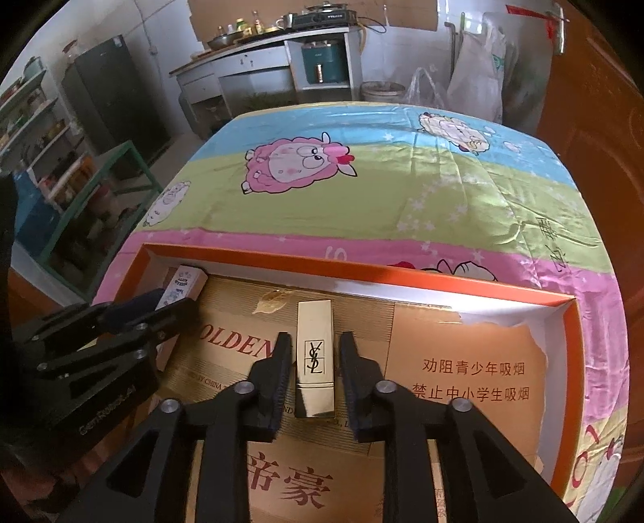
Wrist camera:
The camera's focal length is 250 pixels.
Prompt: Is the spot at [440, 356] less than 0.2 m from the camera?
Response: Yes

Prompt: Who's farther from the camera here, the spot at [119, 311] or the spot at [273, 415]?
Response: Depth comparison of the spot at [119, 311] and the spot at [273, 415]: the farther is the spot at [119, 311].

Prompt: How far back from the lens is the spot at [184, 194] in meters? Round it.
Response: By my estimate, the spot at [184, 194] is 0.24 m from the camera.

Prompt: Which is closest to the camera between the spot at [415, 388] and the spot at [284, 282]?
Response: Between the spot at [415, 388] and the spot at [284, 282], the one closer to the camera is the spot at [415, 388].

